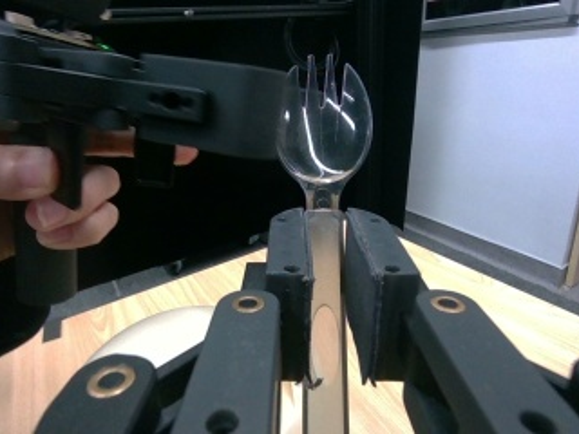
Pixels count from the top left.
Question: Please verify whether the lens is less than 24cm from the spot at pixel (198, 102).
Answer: Yep

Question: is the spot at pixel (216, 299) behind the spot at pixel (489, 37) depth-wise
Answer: Nope

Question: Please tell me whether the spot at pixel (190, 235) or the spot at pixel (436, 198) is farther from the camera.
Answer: The spot at pixel (436, 198)

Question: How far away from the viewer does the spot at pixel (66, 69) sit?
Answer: About 11.4cm

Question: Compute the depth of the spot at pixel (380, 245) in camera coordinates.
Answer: About 8.4cm

